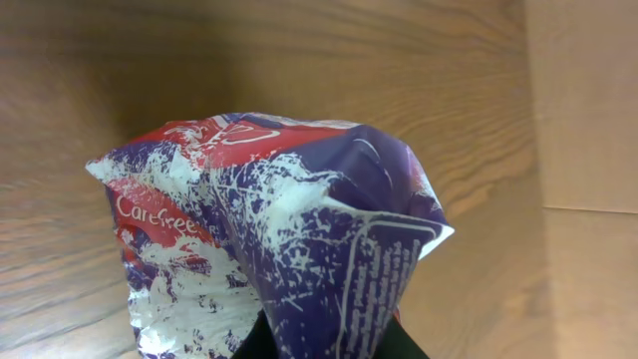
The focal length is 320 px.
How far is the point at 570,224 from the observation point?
1.693 ft

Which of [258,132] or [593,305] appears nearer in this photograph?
[258,132]

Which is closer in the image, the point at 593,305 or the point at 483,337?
the point at 483,337

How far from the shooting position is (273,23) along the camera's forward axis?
256mm

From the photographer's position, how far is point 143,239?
11.0 cm

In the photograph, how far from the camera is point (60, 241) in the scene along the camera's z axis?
18.0cm

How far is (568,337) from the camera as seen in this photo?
558 mm

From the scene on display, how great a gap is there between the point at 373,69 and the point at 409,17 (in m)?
0.086

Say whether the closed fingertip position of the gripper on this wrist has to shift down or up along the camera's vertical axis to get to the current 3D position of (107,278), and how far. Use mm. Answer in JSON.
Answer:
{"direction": "down", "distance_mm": 25}

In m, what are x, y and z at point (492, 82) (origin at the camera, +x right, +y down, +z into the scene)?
(0.246, -0.134, 0.447)

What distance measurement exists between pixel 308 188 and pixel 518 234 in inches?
20.99

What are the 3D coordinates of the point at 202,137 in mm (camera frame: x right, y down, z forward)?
(-35, -13, 101)

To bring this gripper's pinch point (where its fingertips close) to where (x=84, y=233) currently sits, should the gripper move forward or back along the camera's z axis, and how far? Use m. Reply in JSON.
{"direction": "forward", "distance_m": 0.091}

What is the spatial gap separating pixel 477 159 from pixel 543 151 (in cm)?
18.9

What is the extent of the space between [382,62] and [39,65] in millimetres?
270

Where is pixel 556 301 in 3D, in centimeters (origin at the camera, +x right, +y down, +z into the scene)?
(42.0, 21.5, 55.8)

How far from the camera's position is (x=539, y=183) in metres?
0.533

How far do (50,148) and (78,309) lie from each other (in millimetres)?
93

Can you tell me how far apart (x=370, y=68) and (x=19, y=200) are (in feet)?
0.924

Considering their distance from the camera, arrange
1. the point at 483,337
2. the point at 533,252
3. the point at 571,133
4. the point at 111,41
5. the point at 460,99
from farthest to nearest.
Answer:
the point at 533,252 > the point at 571,133 > the point at 483,337 > the point at 460,99 > the point at 111,41

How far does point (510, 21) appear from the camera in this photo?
1.575 feet

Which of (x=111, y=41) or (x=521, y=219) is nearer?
(x=111, y=41)

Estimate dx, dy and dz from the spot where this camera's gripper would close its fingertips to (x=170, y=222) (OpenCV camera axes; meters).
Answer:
(-0.046, -0.021, 0.007)

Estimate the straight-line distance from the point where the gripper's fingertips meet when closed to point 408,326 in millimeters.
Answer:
297

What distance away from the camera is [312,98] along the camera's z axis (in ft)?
0.905

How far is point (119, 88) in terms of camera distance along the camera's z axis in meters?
0.196

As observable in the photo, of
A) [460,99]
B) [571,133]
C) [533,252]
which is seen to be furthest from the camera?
[533,252]
